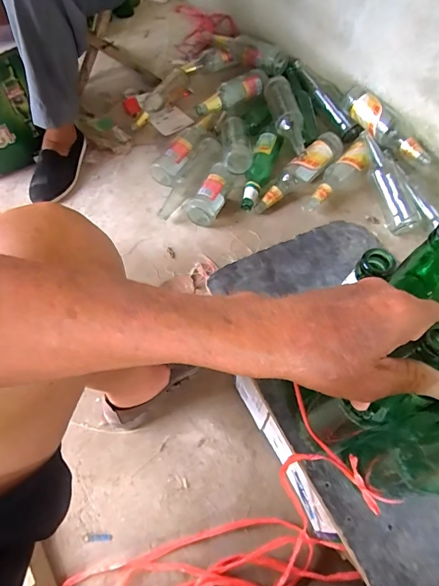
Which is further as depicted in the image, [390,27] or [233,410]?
[390,27]

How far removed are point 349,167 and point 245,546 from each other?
2.903 ft

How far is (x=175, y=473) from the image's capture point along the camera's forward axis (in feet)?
2.245

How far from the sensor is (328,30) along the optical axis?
3.480 feet

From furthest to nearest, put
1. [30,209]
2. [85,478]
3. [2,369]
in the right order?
[85,478], [30,209], [2,369]

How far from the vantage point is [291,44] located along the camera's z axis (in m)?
1.213

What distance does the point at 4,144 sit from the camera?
1.039 metres

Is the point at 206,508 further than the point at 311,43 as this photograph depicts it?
No

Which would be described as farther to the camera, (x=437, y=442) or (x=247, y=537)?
(x=247, y=537)

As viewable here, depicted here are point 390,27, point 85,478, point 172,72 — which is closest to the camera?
point 85,478

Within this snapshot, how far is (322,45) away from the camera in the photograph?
1.099 m

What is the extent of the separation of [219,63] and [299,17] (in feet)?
0.966

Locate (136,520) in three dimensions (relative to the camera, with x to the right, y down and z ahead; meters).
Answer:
(-0.136, 0.372, 0.648)

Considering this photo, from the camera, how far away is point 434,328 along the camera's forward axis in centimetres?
27.4

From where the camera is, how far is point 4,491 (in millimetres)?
319

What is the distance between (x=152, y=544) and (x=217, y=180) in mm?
752

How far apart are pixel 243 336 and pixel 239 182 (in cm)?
87.1

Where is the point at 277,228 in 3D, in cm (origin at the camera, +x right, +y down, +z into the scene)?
(14.6, -16.2, 100.1)

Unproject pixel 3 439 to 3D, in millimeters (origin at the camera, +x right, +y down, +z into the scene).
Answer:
(-164, 111, 301)

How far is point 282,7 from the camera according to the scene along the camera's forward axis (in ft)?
3.810

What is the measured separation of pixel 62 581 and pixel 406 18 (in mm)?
1233

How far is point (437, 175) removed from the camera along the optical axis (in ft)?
3.356

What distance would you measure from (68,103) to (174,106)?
0.424 meters
